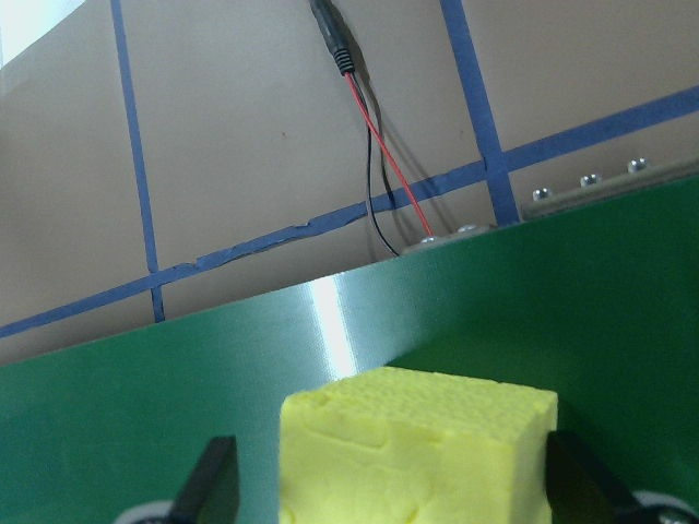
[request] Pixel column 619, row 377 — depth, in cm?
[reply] 14.9
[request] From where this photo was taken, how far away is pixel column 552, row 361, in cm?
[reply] 15.8
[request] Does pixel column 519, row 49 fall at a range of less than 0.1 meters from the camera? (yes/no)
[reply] No
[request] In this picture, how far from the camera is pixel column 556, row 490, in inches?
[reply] 5.4
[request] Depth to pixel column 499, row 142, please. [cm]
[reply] 23.4
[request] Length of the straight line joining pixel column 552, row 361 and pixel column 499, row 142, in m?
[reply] 0.115
